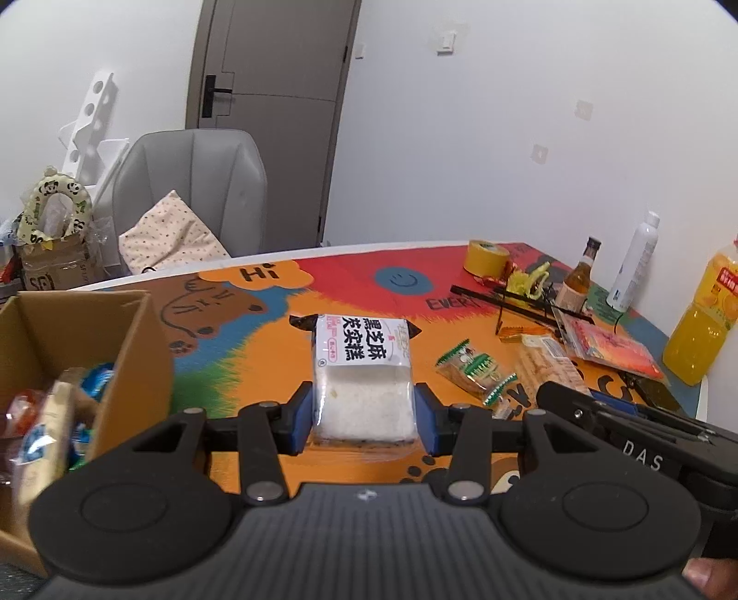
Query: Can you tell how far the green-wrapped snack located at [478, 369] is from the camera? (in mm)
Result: Roughly 347 mm.
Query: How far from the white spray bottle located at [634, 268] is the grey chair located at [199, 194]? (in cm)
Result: Roughly 116.4 cm in a straight line.
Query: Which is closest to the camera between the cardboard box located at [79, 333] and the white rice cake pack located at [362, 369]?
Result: Going with the white rice cake pack.
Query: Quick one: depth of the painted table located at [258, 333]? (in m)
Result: 0.376 m.
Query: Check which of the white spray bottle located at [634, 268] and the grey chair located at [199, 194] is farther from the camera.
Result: The grey chair is further.
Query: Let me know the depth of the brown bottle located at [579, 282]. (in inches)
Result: Approximately 20.2 in.
